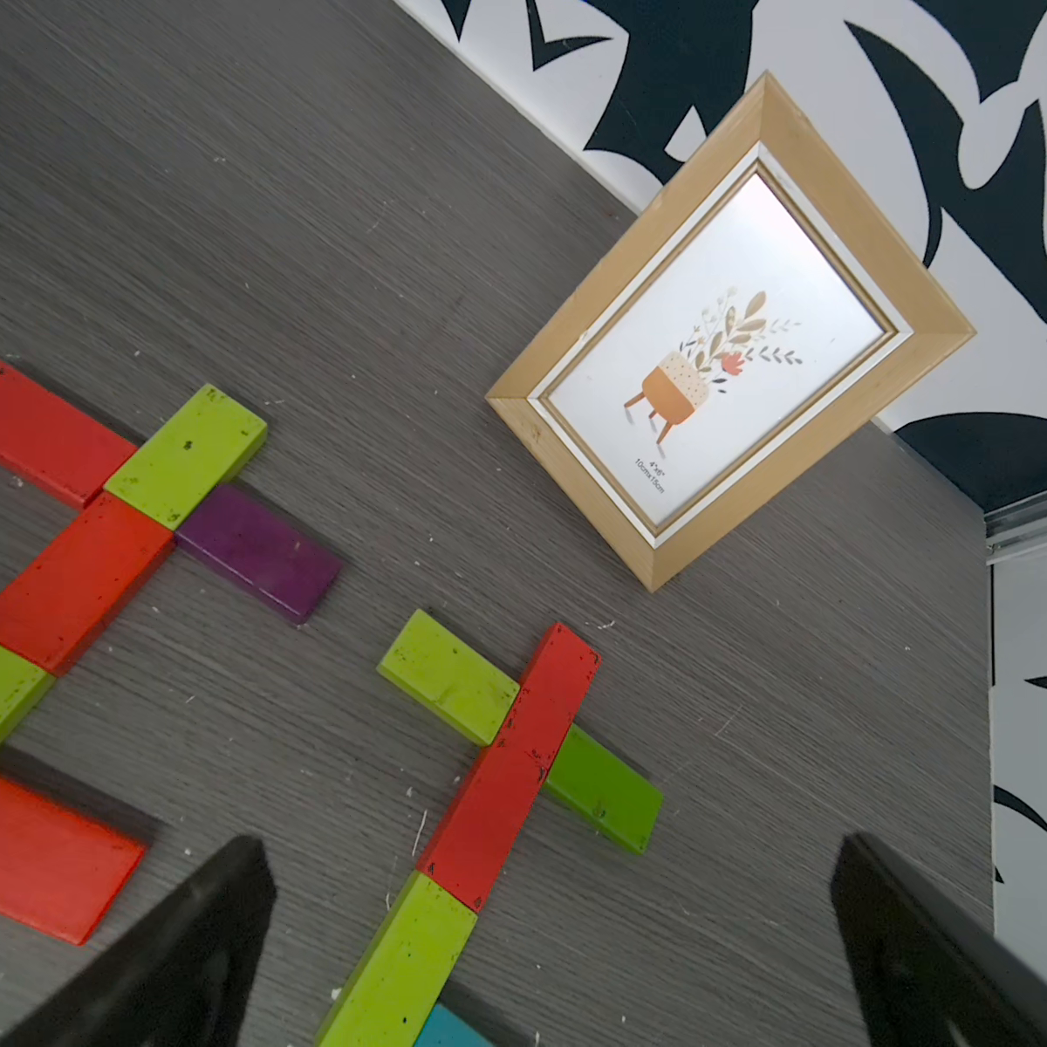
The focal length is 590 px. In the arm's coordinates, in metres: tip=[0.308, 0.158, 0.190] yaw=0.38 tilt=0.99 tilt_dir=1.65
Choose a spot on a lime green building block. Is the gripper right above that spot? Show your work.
Lime green building block: pixel (387, 997)
Where the gripper would land: (387, 849)
Gap right in the image ~ 0.005 m
Gap up in the image ~ -0.045 m
Image right, in the arm's axes = (cos(yaw), sin(yaw)) = (cos(0.38), sin(0.38)) = (0.929, 0.371)
Image up, in the arm's axes = (-sin(yaw), cos(yaw)) = (-0.371, 0.929)
Move = gap right * image right + gap up * image up = 0.005 * (0.929, 0.371) + (-0.045) * (-0.371, 0.929) = (0.021, -0.040) m
Goal = tip + move = (0.308, 0.158) + (0.021, -0.040) = (0.329, 0.118) m
Distance to move = sqrt(0.021**2 + (-0.040)**2) = 0.045 m
Lined up (within 0.02 m)? 0.045 >= 0.02, so no
